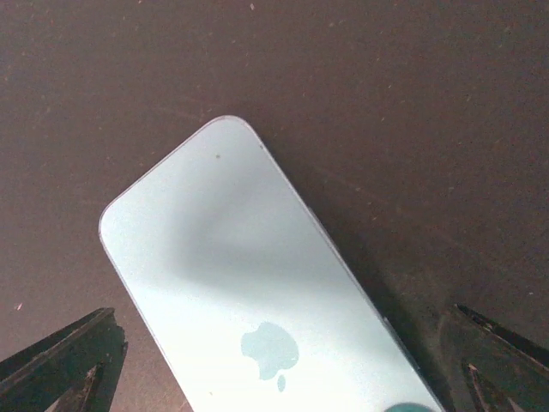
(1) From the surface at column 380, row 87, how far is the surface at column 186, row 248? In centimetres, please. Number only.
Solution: 8.4
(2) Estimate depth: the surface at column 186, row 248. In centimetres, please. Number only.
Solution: 11.8
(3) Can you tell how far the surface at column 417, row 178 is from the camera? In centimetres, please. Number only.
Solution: 10.3
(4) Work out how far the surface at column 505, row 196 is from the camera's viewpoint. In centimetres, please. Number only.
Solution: 9.7
